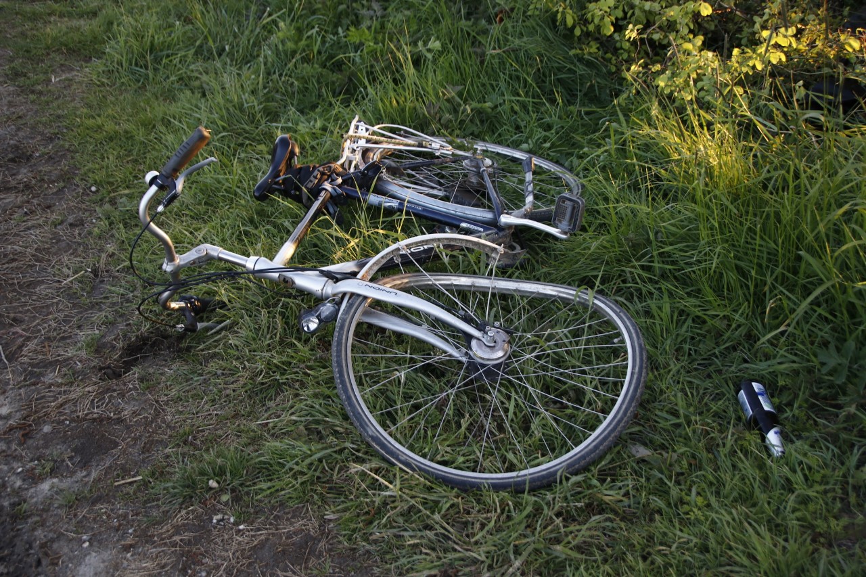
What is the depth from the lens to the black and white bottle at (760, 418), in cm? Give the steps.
Edges: (745, 381), (780, 456)
Real size across the line of sight ≈ 33.6 cm
Size in the image = sqrt((780 - 745)^2 + (456 - 381)^2) = 83 px
Focal length ≈ 640 px
Distance from the camera = focal length * real size / size in the image = 640 * 33.6 / 83 = 259.1 cm
